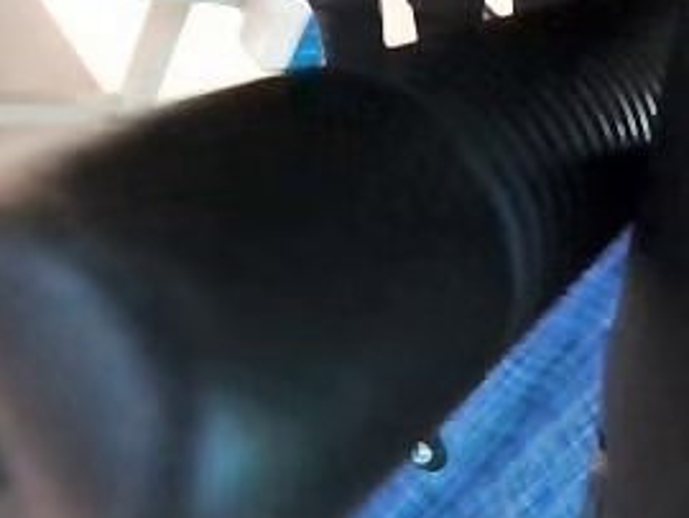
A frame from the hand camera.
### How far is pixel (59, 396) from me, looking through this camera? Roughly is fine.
0.04 metres

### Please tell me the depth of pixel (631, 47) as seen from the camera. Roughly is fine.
0.07 metres

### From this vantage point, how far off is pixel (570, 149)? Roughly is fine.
0.06 metres

